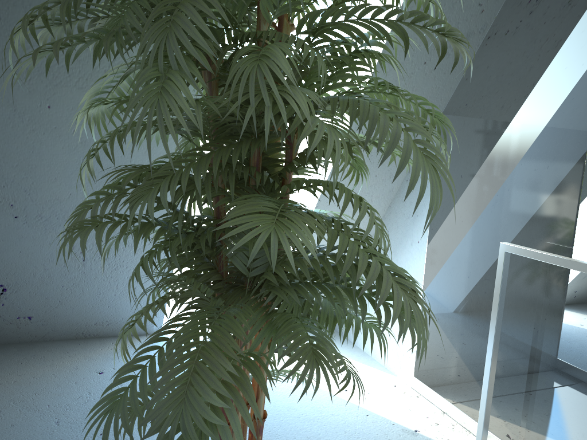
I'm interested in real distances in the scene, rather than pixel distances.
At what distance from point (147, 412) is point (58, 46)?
81cm

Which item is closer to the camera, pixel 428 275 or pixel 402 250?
pixel 428 275

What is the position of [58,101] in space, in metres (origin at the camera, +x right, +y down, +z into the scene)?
(-0.85, -0.43, 1.85)

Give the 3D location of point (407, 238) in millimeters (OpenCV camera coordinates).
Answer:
(590, 93, 2624)

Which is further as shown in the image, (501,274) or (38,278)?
(38,278)

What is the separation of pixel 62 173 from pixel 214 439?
1609 millimetres

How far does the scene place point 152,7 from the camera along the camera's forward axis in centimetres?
110

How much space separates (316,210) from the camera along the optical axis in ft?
4.59

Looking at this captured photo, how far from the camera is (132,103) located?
0.80m

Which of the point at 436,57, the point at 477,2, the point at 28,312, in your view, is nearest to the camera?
the point at 477,2

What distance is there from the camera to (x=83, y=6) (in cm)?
164

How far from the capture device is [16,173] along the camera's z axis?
2.02m

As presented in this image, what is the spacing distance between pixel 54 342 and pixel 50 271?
589mm

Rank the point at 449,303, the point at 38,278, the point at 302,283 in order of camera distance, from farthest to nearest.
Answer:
the point at 38,278, the point at 449,303, the point at 302,283

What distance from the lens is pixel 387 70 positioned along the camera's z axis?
214cm

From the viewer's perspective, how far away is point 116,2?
1.03 meters

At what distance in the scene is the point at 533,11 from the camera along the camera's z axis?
1.91 metres

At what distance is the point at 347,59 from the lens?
3.86 feet

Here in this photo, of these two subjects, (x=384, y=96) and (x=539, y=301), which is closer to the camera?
(x=384, y=96)

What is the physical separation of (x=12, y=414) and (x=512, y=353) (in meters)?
2.02

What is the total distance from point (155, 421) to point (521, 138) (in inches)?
67.5

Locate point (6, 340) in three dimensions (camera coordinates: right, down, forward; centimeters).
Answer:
(-155, 65, 274)

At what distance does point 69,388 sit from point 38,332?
0.59 meters
